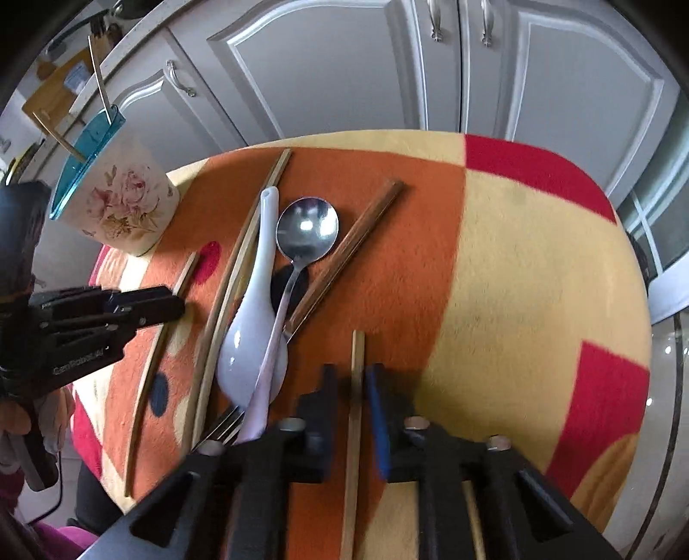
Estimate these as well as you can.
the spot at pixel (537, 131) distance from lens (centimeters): 30.1
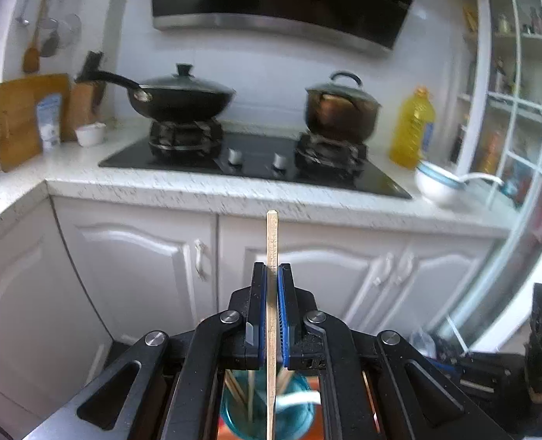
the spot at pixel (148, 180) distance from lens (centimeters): 41.2
